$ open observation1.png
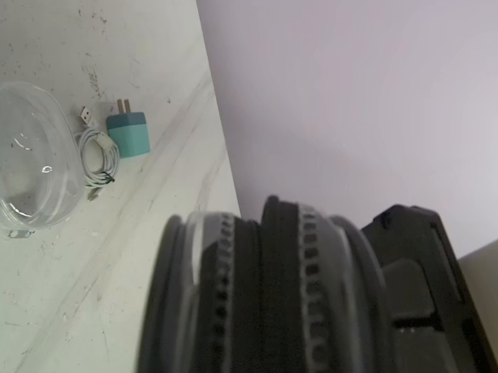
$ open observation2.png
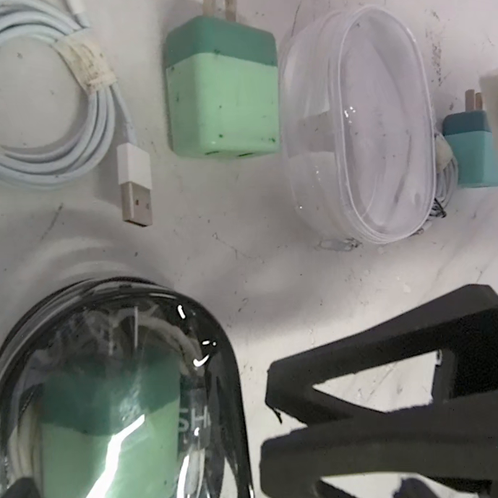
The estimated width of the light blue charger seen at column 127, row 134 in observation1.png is 4.1 centimeters.
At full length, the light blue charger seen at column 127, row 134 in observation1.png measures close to 6.5 centimeters.
